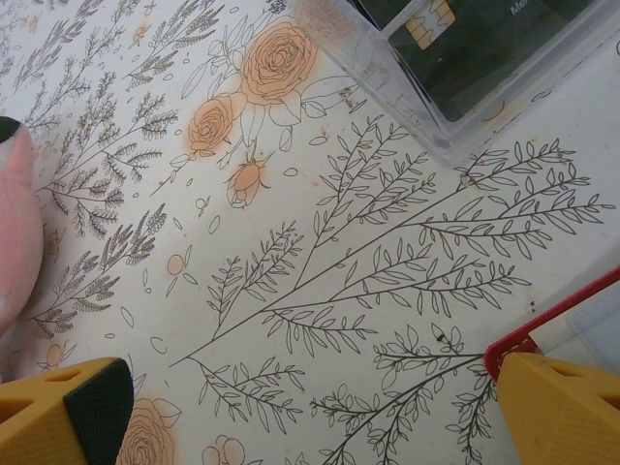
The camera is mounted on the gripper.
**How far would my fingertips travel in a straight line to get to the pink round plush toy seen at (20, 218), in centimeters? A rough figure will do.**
The fingertips are 17 cm from the pink round plush toy seen at (20, 218).

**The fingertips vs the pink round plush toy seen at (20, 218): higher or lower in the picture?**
The fingertips are lower in the picture.

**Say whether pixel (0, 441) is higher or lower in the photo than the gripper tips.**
In the photo, pixel (0, 441) appears lower than the gripper tips.

